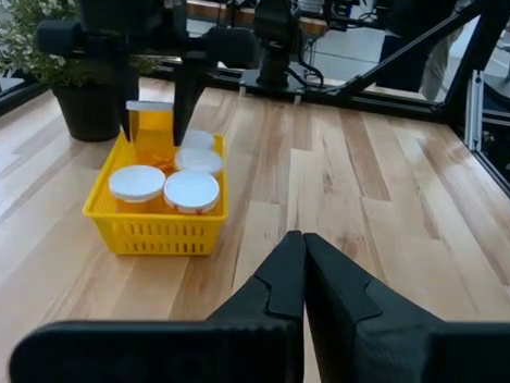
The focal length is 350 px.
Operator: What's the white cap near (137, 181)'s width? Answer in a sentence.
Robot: From the image, the width of the white cap near (137, 181) is estimated at 4.3 cm.
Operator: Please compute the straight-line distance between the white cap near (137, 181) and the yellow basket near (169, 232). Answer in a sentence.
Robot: The segment joining the white cap near (137, 181) and the yellow basket near (169, 232) has a length of 5.0 cm.
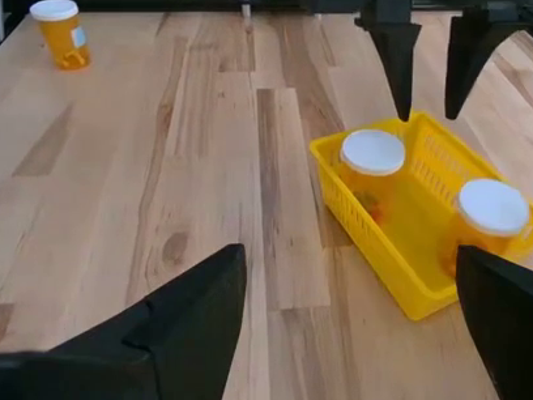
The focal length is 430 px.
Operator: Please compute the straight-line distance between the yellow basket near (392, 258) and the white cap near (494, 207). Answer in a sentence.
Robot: The segment joining the yellow basket near (392, 258) and the white cap near (494, 207) has a length of 7.3 cm.
